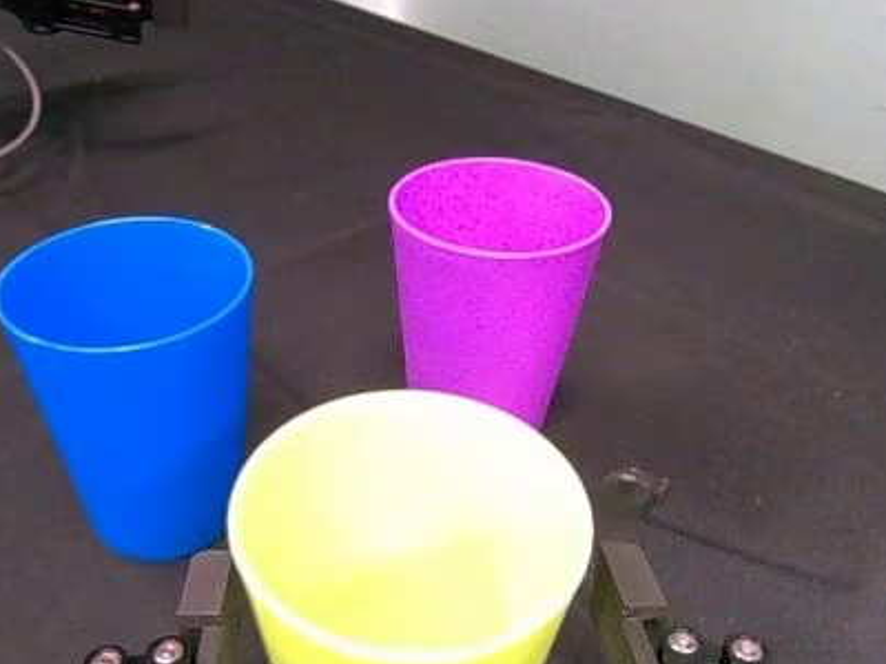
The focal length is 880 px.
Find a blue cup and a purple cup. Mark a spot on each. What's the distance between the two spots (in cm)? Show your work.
Blue cup: pixel (134, 379), depth: about 19.7 cm
Purple cup: pixel (497, 293), depth: about 23.3 cm
Offset in the image plane: about 9.0 cm
Depth offset = 23.3 - 19.7 = 3.6 cm
Straight-line distance = sqrt(offset in the image plane^2 + depth offset^2) = sqrt(9.0^2 + 3.6^2) = 9.7 cm
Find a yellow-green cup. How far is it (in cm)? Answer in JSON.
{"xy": [408, 578], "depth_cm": 19.4}
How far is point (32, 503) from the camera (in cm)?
26.5
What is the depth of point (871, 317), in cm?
35.1
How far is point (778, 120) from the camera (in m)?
0.745
